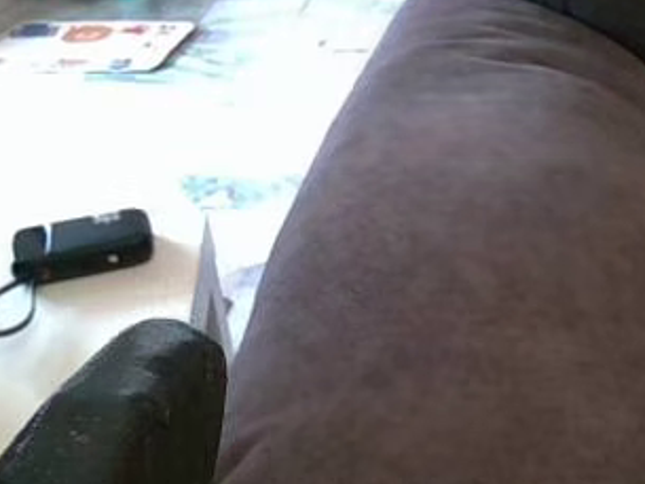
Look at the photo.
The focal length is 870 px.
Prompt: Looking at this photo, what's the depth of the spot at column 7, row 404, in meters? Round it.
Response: 0.68m

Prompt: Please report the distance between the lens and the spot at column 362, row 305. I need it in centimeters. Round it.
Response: 35cm

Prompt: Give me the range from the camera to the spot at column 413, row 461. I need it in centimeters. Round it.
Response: 28cm

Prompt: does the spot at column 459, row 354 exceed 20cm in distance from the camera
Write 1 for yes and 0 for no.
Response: 1

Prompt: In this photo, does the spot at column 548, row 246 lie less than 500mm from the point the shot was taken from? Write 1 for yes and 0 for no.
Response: 1

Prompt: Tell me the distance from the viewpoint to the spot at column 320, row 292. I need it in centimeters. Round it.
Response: 36cm

